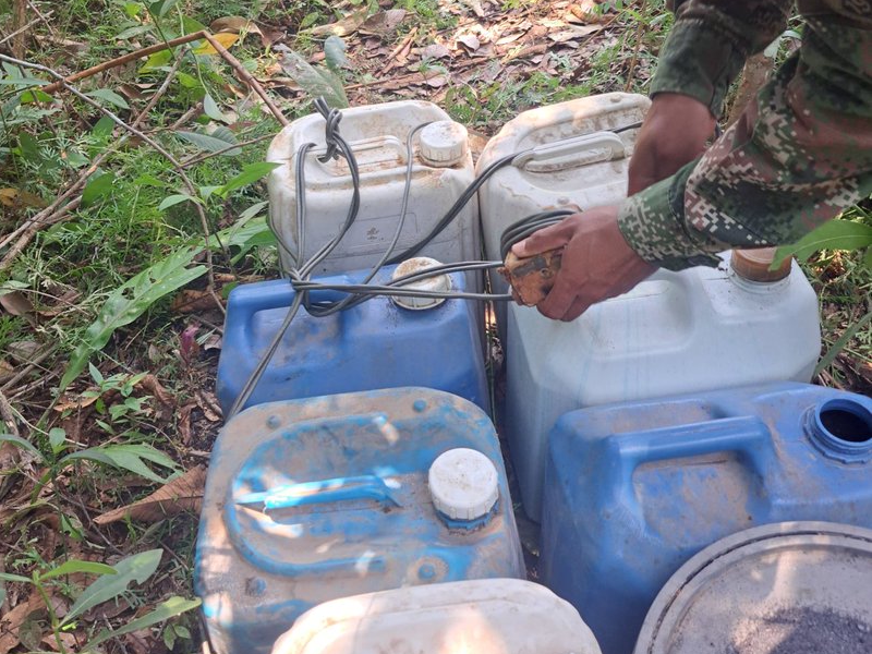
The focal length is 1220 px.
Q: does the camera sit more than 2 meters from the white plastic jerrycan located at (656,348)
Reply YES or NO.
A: NO
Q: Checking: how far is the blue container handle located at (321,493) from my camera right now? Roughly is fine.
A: About 1.02 meters
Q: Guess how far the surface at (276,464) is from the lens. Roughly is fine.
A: About 1.05 meters
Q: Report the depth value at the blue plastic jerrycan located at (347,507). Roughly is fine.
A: About 1.03 meters
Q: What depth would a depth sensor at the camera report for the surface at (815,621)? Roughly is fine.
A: About 0.92 meters
